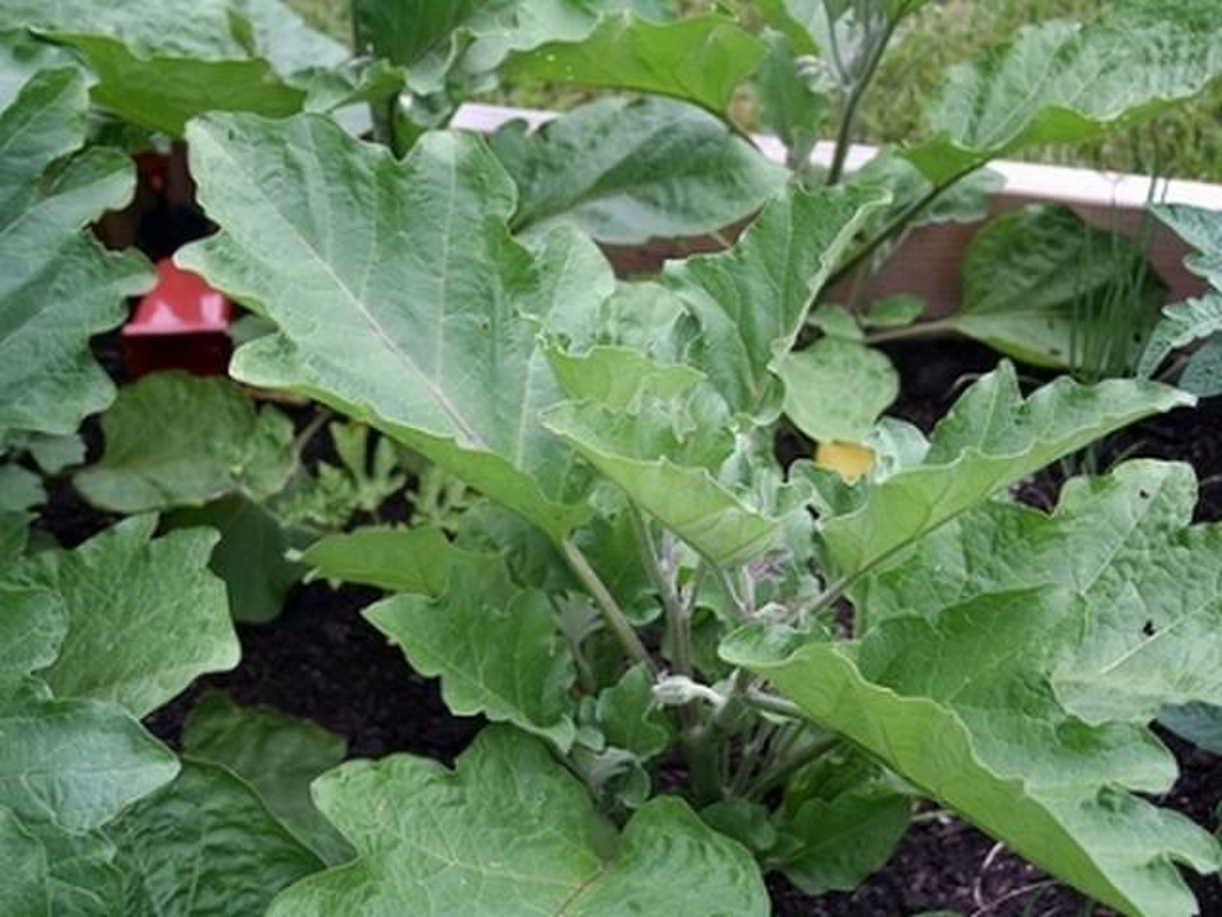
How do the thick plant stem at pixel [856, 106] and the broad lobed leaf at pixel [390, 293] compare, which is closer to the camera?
The broad lobed leaf
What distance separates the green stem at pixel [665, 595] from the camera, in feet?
5.0 feet
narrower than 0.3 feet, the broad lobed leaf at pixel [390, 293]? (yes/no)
No
